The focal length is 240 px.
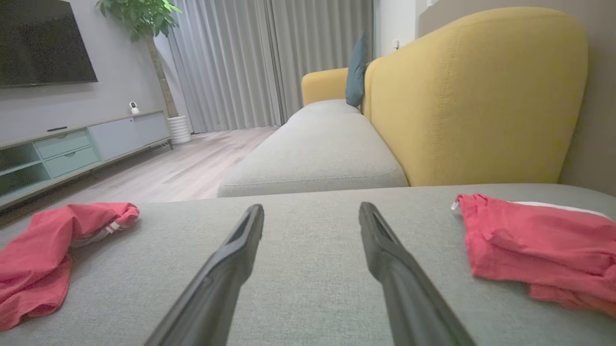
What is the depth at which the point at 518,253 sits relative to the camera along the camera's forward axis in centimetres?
20.4

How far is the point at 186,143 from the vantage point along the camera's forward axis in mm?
3262

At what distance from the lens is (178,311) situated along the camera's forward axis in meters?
0.060

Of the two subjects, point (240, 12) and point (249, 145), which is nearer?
point (249, 145)

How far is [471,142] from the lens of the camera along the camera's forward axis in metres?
0.500

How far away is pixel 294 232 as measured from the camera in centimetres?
33.4

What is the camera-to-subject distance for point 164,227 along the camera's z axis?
401 mm

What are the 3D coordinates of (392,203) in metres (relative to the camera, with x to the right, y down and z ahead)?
(0.138, 0.018, 0.387)

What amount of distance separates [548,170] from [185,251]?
739 mm

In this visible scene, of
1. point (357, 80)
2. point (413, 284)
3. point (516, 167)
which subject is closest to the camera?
point (413, 284)

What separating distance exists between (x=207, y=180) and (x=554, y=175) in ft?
5.896

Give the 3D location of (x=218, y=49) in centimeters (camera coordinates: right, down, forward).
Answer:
(-132.5, -210.2, 343.5)

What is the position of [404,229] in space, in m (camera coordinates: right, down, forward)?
(0.127, 0.049, 0.311)

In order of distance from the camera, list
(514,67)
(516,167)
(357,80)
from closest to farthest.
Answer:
(514,67), (516,167), (357,80)

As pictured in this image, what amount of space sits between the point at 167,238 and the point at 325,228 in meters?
0.248

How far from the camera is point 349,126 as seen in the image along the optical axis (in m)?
1.120

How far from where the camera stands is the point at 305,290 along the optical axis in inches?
9.46

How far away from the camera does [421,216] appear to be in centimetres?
33.8

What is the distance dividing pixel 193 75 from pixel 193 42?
45.5cm

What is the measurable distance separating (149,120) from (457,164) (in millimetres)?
3091

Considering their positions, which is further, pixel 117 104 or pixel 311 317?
pixel 117 104

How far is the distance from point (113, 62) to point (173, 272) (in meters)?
3.418

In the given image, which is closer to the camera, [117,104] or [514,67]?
[514,67]
